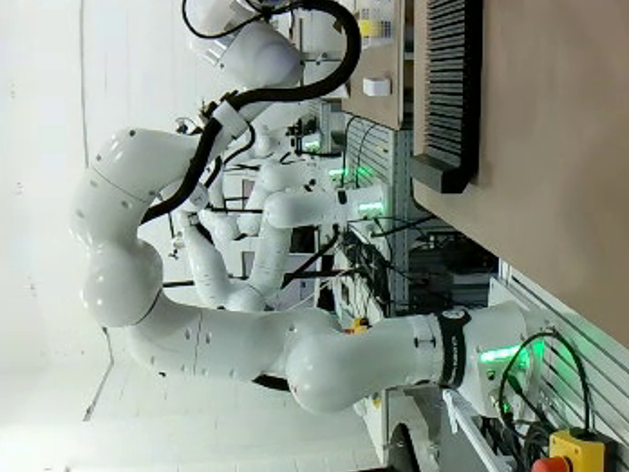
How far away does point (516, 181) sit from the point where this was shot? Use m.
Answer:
0.71
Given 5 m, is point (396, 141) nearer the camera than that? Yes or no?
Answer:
Yes
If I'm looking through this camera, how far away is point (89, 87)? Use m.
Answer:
4.88
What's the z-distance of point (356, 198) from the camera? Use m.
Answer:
2.22
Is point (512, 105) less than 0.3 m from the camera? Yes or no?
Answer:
No
